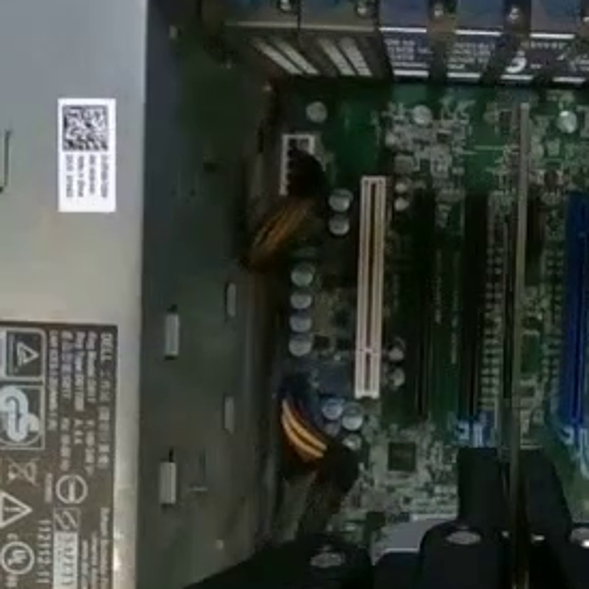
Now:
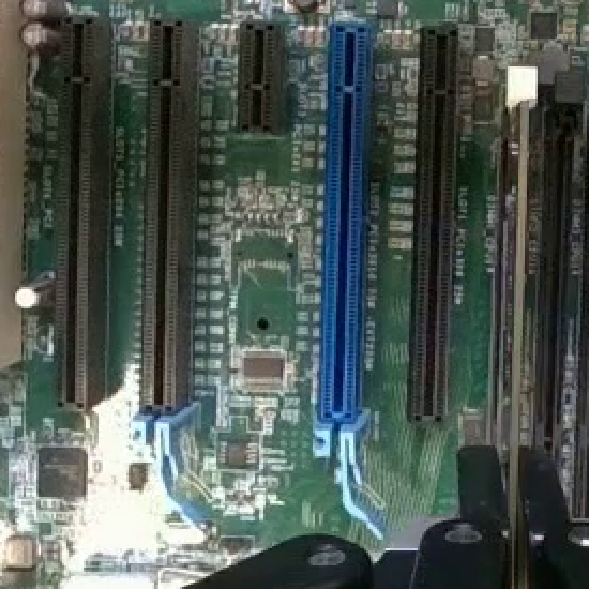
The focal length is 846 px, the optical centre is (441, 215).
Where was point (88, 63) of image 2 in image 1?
[433, 219]
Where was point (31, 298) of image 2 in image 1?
[399, 355]
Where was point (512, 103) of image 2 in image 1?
out of view
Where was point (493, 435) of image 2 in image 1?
out of view
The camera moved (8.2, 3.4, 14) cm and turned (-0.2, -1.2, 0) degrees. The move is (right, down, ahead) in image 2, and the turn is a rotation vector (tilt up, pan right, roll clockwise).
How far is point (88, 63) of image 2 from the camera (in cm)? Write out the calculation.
Same point in image 1: (433, 219)
Lens distortion: small
With the camera's turn undone = (433, 219) rotated by (0.2, 1.2, 0) degrees = (451, 216)
Disparity in x = 451 - 88 = 363 px
Pixels from centre = 451 - 441 = 10 px
Depth = (focal length * move right - pixels from centre * move ahead) / disparity = (846 * 8.2 - 10 * 14) / 363 = (6937.2 - 140) / 363 = 6797.2 / 363 = 18.7 cm
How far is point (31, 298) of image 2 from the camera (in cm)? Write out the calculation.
Same point in image 1: (399, 355)
Lens distortion: small
With the camera's turn undone = (399, 355) rotated by (0.2, 1.2, 0) degrees = (417, 352)
Disparity in x = 417 - 31 = 386 px
Pixels from centre = 417 - 441 = -24 px
Depth = (focal length * move right - pixels from centre * move ahead) / disparity = (846 * 8.2 - (-24) * 14) / 386 = (6937.2 - (-336)) / 386 = 7273.2 / 386 = 18.8 cm
